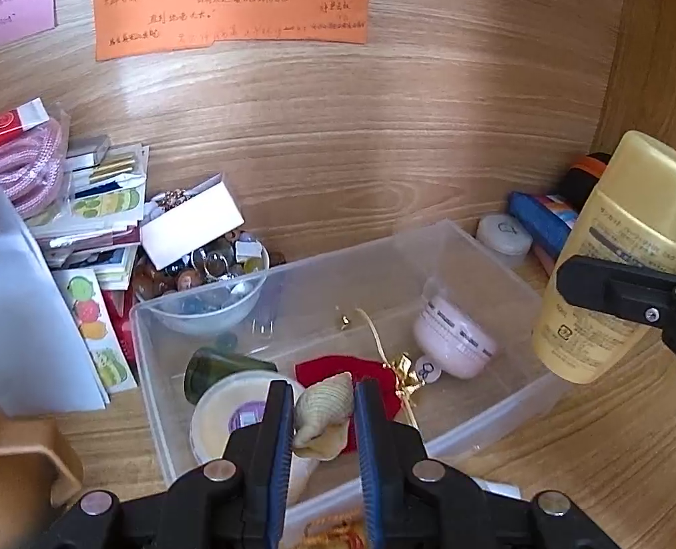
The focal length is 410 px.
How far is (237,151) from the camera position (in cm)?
31.7

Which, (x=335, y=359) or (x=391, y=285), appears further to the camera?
(x=391, y=285)

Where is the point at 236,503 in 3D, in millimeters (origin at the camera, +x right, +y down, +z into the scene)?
(-20, 46, 72)

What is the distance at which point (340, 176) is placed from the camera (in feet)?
1.190

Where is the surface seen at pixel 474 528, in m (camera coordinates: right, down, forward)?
(0.025, 0.045, 0.060)

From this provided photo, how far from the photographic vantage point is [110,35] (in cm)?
22.4

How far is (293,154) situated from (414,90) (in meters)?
0.121

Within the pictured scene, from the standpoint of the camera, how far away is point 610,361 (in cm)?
14.2

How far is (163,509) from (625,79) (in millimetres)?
537

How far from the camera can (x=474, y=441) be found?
21.4 centimetres

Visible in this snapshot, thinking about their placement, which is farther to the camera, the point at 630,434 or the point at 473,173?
the point at 473,173

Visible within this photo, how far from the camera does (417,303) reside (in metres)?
0.358

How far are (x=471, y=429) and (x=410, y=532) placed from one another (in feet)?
0.442

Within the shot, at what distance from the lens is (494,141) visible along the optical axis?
1.279ft

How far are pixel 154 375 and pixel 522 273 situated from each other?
0.370 meters

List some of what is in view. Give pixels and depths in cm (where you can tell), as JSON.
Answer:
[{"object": "pink round jar", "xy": [454, 335], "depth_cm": 25.8}, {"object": "wooden bench", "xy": [594, 492], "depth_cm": 21.8}, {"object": "clear plastic storage box", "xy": [494, 425]}, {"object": "small cream spiral seashell", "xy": [324, 415], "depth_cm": 12.0}, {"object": "bottle", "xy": [642, 203], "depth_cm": 10.4}]

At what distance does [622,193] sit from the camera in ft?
0.358

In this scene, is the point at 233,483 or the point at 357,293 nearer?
the point at 233,483
